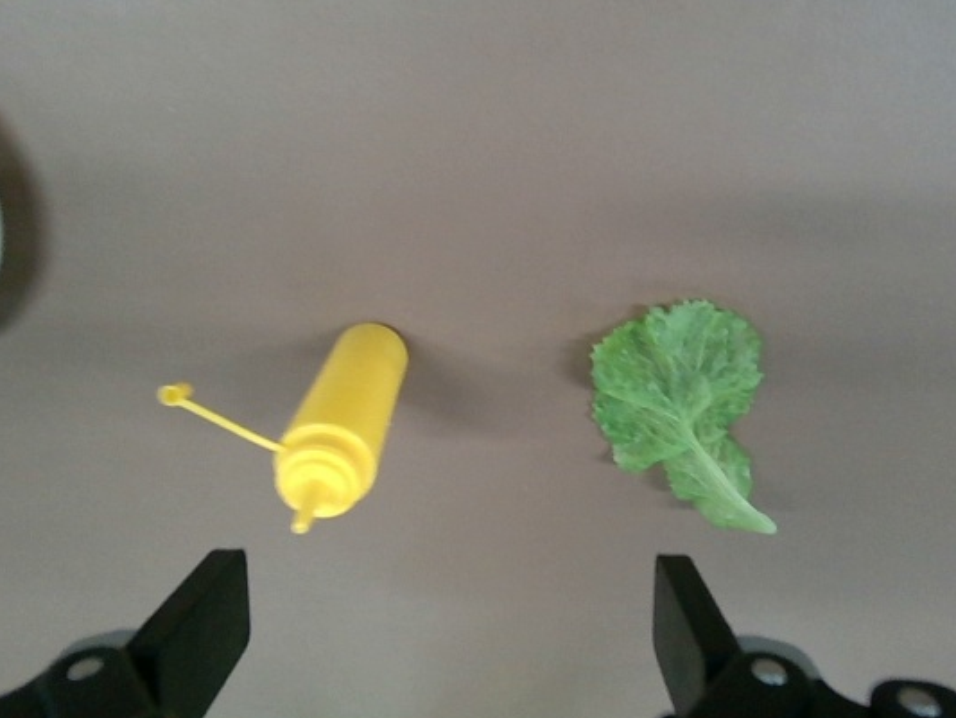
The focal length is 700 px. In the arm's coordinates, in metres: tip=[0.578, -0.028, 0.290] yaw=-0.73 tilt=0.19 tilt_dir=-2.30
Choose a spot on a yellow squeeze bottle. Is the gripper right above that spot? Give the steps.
Yellow squeeze bottle: pixel (329, 449)
Going straight down, the gripper lands at: (481, 272)
Gap right in the picture ~ -0.068 m
Gap up in the picture ~ -0.046 m
Picture right, in the arm's axes = (cos(yaw), sin(yaw)) = (cos(-0.73), sin(-0.73)) = (0.745, -0.667)
Picture up, in the arm's axes = (-sin(yaw), cos(yaw)) = (0.667, 0.745)
Move = gap right * picture right + gap up * picture up = -0.068 * (0.745, -0.667) + (-0.046) * (0.667, 0.745) = (-0.081, 0.011) m
New position = tip + move = (0.578, -0.028) + (-0.081, 0.011) = (0.497, -0.017) m
Distance to move = sqrt((-0.081)**2 + 0.011**2) = 0.082 m
Lined up (within 0.02 m)? 0.082 >= 0.02, so no
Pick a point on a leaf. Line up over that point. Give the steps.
Leaf: pixel (675, 368)
Going straight down, the gripper lands at: (481, 272)
Gap right in the picture ~ 0.122 m
Gap up in the picture ~ -0.058 m
Picture right, in the arm's axes = (cos(yaw), sin(yaw)) = (cos(-0.73), sin(-0.73)) = (0.745, -0.667)
Picture up, in the arm's axes = (-sin(yaw), cos(yaw)) = (0.667, 0.745)
Move = gap right * picture right + gap up * picture up = 0.122 * (0.745, -0.667) + (-0.058) * (0.667, 0.745) = (0.052, -0.125) m
New position = tip + move = (0.578, -0.028) + (0.052, -0.125) = (0.630, -0.153) m
Distance to move = sqrt(0.052**2 + (-0.125)**2) = 0.135 m
Lined up already (within 0.02 m)? 0.135 >= 0.02, so no
